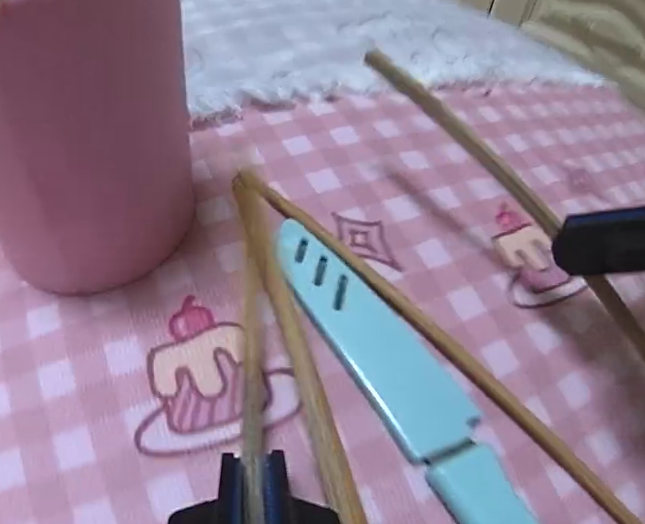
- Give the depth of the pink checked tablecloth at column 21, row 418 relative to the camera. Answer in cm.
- 13 cm, roughly.
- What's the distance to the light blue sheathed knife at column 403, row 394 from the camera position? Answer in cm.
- 15 cm.
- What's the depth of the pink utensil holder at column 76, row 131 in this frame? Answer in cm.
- Approximately 11 cm.
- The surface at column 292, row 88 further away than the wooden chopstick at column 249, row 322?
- yes
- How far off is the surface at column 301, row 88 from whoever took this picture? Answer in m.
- It's about 0.24 m away.
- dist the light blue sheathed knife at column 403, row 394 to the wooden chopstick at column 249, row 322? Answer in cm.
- About 6 cm, straight-line.
